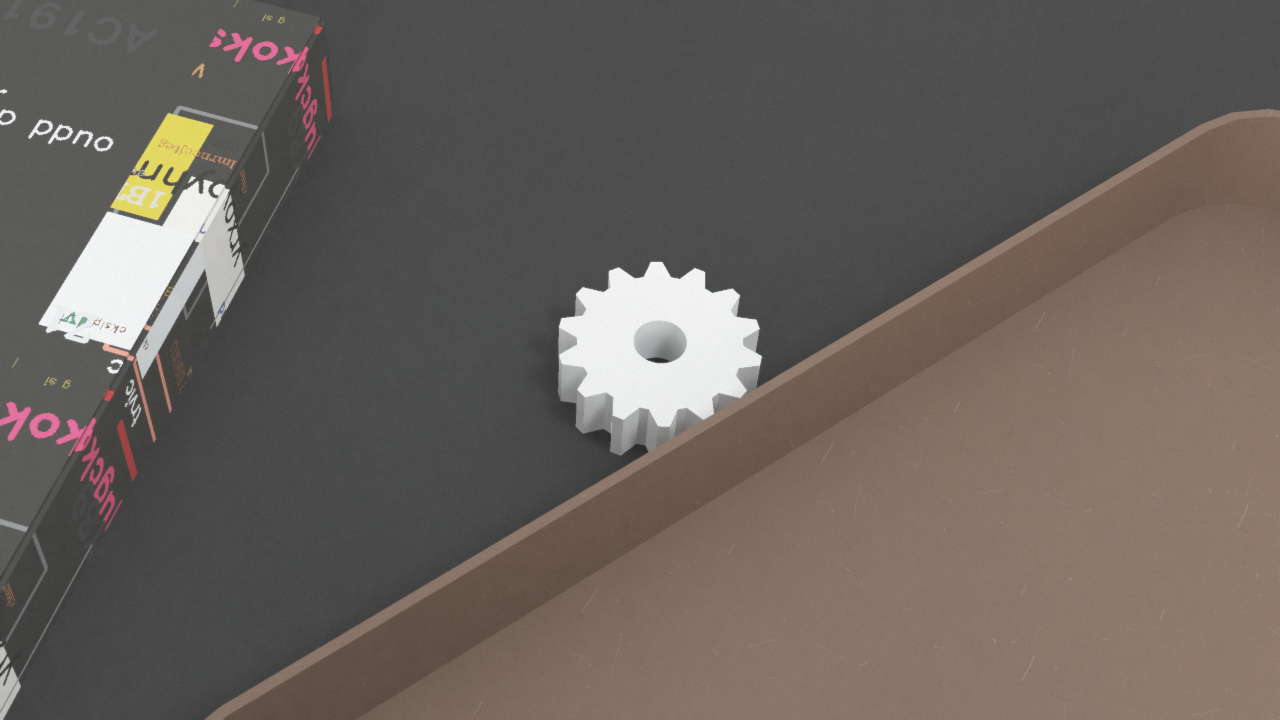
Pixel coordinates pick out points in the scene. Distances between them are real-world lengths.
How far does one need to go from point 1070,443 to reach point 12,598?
0.671 feet

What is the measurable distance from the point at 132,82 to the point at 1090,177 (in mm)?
210

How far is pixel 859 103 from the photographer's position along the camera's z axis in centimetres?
45.5

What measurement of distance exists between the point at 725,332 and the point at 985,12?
128mm

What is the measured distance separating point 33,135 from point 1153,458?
0.234 meters

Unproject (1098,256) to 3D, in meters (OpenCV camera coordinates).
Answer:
(0.098, -0.022, 0.424)

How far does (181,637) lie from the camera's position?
366 mm

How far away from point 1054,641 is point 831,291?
9.2cm

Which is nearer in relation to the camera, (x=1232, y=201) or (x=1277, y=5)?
(x=1232, y=201)

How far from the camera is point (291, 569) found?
1.232ft

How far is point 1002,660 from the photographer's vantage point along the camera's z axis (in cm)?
36.9

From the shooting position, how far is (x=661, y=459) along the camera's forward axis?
35.9 centimetres

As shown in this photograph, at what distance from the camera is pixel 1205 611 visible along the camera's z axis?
1.237 ft

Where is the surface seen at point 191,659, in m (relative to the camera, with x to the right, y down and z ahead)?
(-0.082, 0.055, 0.363)

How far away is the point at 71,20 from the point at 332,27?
0.213ft

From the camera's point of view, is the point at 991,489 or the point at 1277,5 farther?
the point at 1277,5

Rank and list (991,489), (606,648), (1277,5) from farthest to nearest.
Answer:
(1277,5), (991,489), (606,648)

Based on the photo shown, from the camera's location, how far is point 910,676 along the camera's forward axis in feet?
1.199

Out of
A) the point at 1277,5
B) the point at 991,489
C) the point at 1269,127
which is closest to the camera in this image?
the point at 991,489

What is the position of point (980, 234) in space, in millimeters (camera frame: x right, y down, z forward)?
(75, -27, 434)

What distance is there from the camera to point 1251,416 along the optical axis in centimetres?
40.5

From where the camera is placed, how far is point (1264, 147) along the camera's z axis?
1.390 feet

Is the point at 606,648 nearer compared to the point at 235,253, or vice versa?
the point at 606,648
